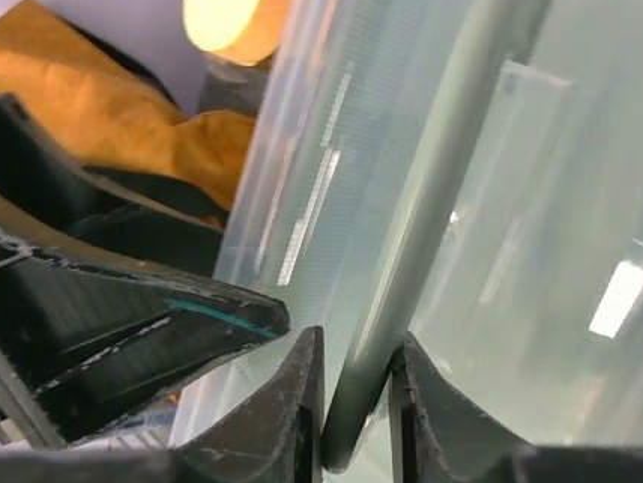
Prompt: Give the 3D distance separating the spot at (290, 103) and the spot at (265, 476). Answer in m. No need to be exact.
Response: Approx. 0.18 meters

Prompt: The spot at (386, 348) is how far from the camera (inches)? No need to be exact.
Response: Approx. 5 inches

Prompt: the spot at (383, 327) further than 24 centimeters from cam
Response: No

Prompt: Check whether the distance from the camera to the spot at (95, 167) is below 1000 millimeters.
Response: Yes

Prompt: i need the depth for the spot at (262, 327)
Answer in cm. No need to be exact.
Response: Approx. 20 centimeters

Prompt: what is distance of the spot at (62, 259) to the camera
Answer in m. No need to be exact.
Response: Approx. 0.17 meters

